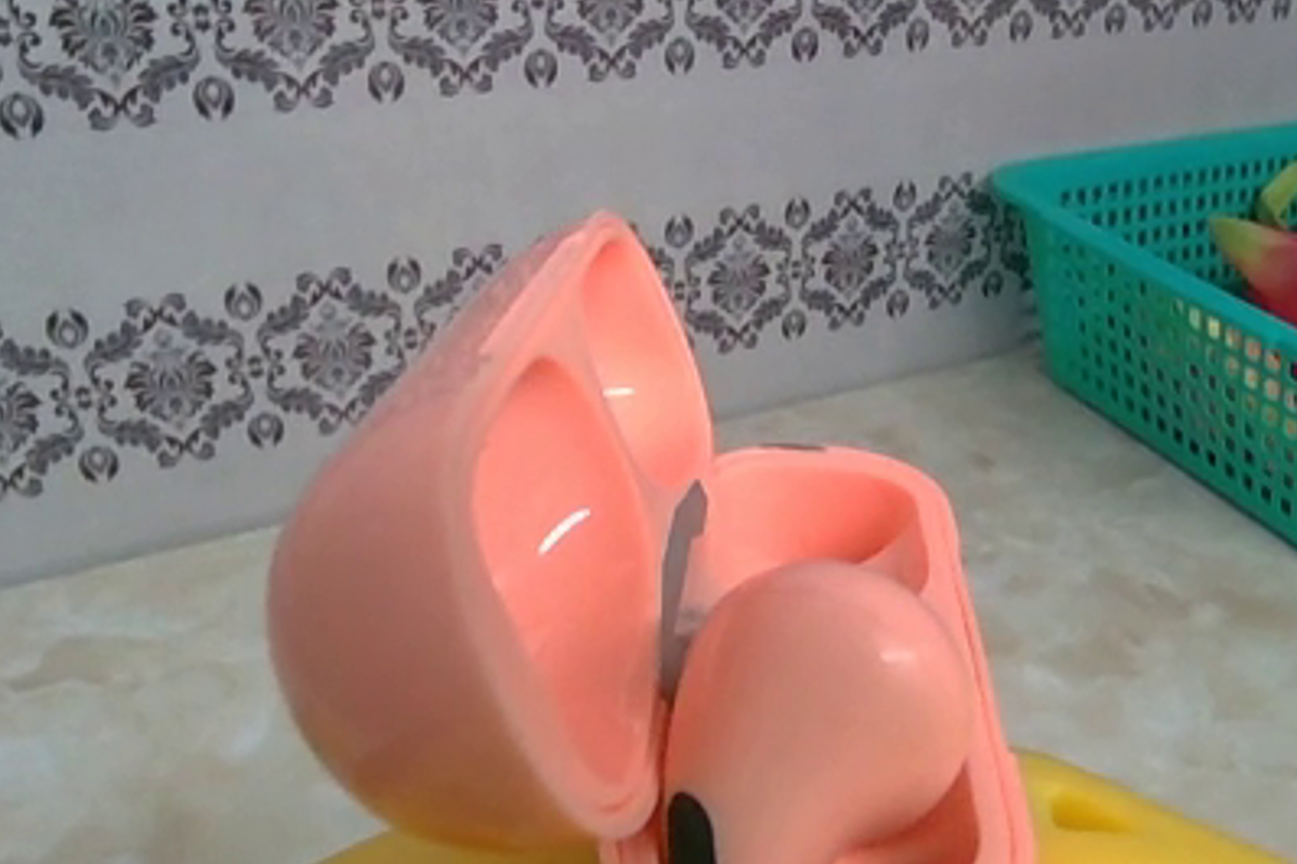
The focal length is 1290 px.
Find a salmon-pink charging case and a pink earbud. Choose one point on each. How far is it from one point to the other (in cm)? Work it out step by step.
Salmon-pink charging case: at (496, 568), depth ≈ 6.0 cm
Pink earbud: at (822, 705), depth ≈ 6.0 cm
Offset across the image ≈ 1.7 cm
Depth offset = 6.0 − 6.0 = 0.0 cm
Distance = √(offset across the image² + depth offset²) = √(1.7² + 0.0²) = 1.7 cm
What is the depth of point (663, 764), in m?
0.068
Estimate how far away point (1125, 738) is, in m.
0.432
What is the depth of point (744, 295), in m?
0.593
